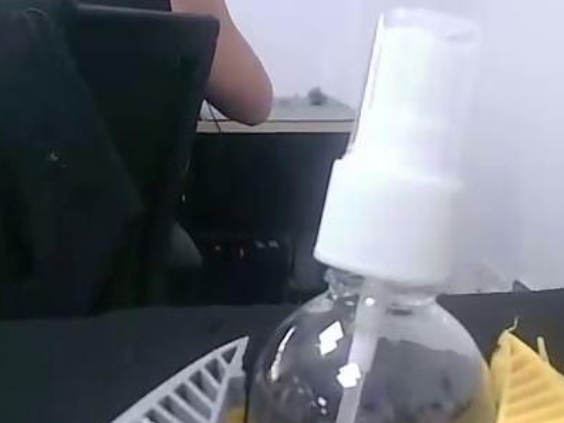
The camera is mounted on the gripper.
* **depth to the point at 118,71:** 0.563m
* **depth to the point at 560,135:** 1.201m
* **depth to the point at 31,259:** 0.562m
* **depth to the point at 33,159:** 0.538m
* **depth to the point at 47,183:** 0.548m
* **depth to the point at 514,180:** 1.381m
